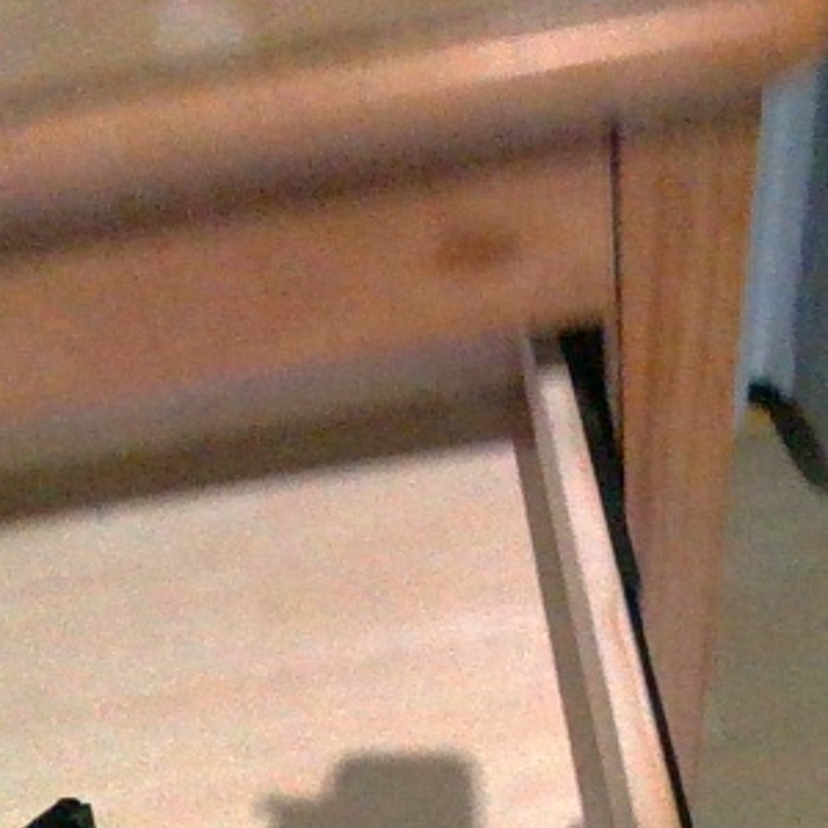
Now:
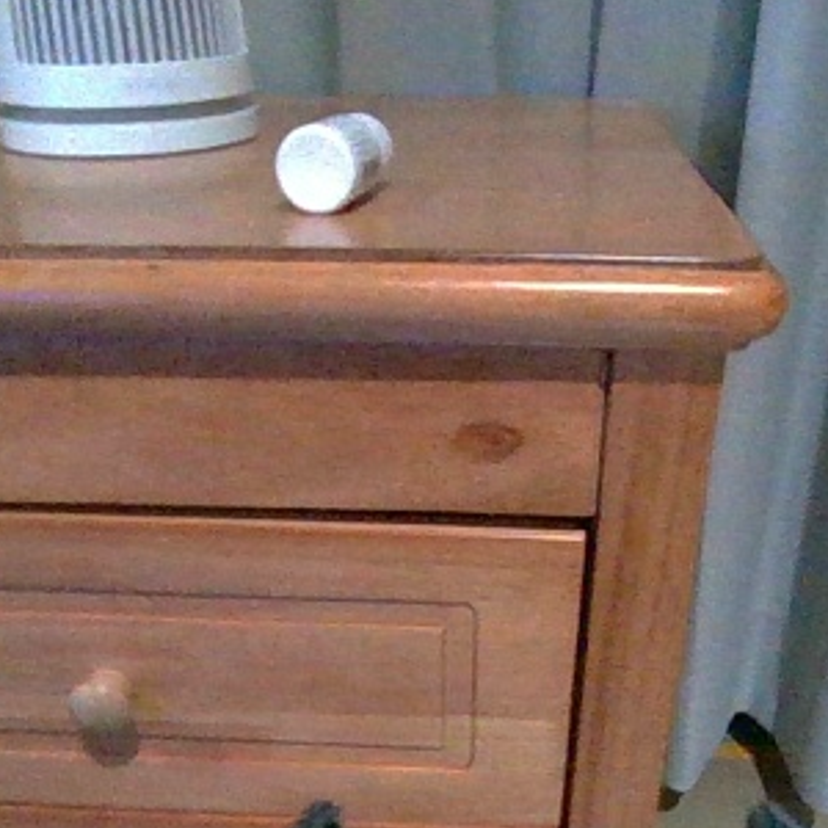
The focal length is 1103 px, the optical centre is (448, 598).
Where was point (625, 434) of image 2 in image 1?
[644, 216]
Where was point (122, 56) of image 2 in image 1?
out of view
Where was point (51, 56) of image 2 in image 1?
out of view
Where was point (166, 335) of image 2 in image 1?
[49, 214]
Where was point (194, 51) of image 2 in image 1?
out of view
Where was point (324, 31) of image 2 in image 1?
out of view
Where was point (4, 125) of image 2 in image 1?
out of view
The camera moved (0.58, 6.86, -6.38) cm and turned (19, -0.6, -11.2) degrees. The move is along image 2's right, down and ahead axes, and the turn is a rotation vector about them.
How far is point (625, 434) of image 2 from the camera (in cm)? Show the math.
Match in image 1: (644, 216)
Lens distortion: small
With the camera's turn undone = (644, 216) rotated by (-19, 0.6, 11.2) degrees = (678, 637)
Disparity in y = 637 - 434 = 203 px
Pixels from centre = 637 - 598 = 39 px
Depth = (focal length * move down - pixels from centre * move ahead) / disparity = (1103 * 6.86 - 39 * (-6.38)) / 203 = (7566.58 - (-248.82)) / 203 = 7815.4 / 203 = 38.5 cm
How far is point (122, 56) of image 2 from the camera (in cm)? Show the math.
Match in image 1: out of view, so can't triangulate
Estimated depth ≈ 51.5 cm
